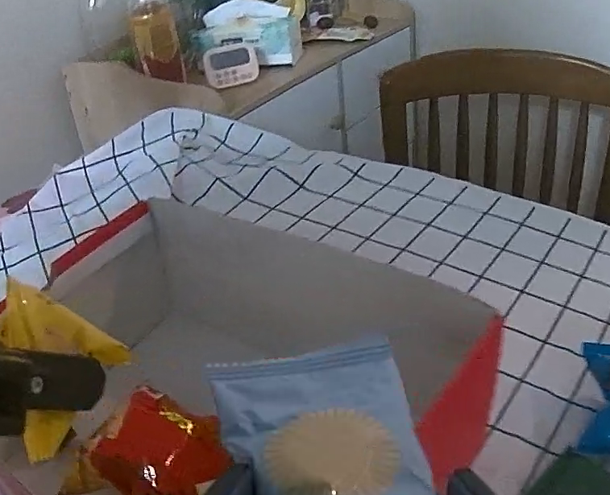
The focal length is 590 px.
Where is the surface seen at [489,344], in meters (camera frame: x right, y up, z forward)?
(0.093, -0.047, 0.289)

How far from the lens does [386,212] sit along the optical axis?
588mm

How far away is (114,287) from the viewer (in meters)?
0.43

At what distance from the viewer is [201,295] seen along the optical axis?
45.8 cm

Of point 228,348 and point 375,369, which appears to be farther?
point 228,348

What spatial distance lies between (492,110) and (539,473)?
78.6 centimetres

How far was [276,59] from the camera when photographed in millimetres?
925

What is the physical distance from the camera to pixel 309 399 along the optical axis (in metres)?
0.16

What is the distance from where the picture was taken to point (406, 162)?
1.01 meters

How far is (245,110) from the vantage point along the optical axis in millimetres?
815

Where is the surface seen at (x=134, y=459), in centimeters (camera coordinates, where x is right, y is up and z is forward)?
(-9.5, -11.2, 30.2)

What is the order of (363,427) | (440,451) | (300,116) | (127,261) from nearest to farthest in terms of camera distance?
(363,427) < (440,451) < (127,261) < (300,116)

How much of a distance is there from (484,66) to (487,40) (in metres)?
0.24

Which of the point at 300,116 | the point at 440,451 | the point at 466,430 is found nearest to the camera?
the point at 440,451

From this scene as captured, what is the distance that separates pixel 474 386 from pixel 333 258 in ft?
0.39

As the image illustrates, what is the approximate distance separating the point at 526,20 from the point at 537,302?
31.97 inches

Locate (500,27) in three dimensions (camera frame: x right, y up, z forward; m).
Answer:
(0.374, 0.449, 1.097)

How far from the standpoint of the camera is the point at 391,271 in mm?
338

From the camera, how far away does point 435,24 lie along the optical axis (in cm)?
117.2

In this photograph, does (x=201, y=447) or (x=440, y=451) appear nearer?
(x=440, y=451)

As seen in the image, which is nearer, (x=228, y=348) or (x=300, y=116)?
(x=228, y=348)

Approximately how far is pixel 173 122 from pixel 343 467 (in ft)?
2.04

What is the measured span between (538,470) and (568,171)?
0.81m
